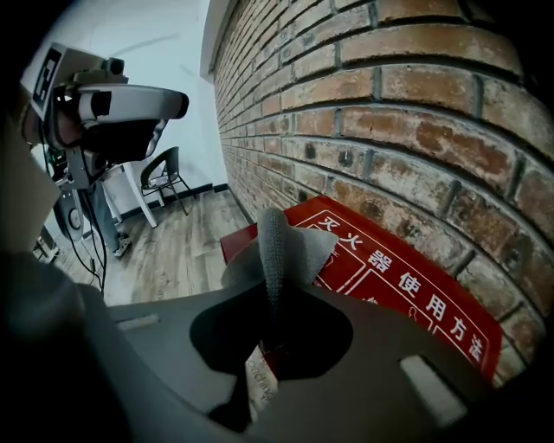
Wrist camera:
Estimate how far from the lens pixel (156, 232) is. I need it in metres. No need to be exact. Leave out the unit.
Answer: 1.01
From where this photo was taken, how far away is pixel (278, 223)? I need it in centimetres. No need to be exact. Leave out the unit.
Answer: 11
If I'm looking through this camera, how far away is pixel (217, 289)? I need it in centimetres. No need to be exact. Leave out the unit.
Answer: 61
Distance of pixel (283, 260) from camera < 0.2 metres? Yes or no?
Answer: Yes.
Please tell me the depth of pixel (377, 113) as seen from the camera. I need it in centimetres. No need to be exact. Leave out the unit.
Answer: 12
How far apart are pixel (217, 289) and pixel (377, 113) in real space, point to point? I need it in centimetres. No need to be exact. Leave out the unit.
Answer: 85
